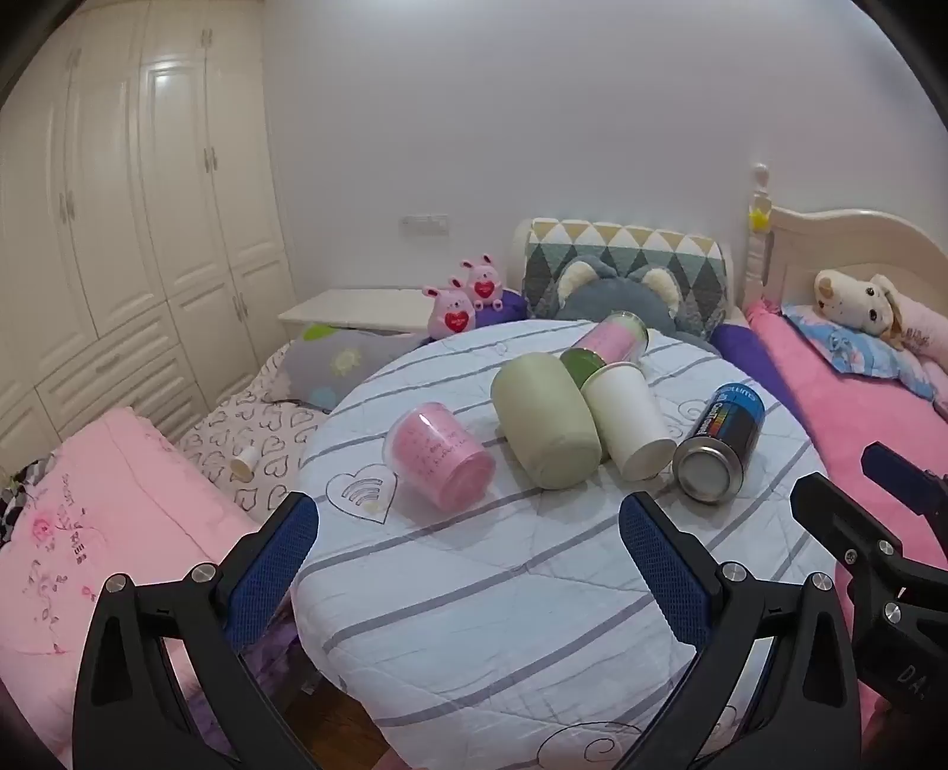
To shift a digital zoom from framing the white paper cup at (x=630, y=423) to framing the pink cup at (x=429, y=450), which horizontal direction must the view pan in the image, right or left?
left

Someone named the side of the pink cup at (x=429, y=450) that the white paper cup at (x=630, y=423) is on and got it wrong. Which side did they name, left or right?
left

